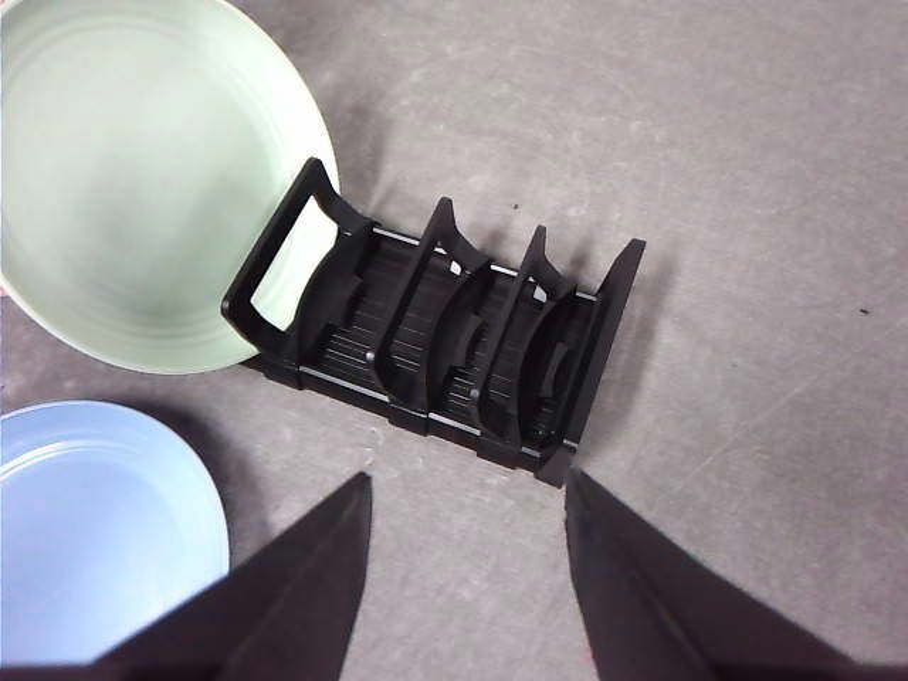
The axial distance from the jaws to the blue plate at 115,528 is 18.4 cm.
Seen from the wrist camera, the blue plate at 115,528 is offset from the fingertips by 19.0 cm to the left.
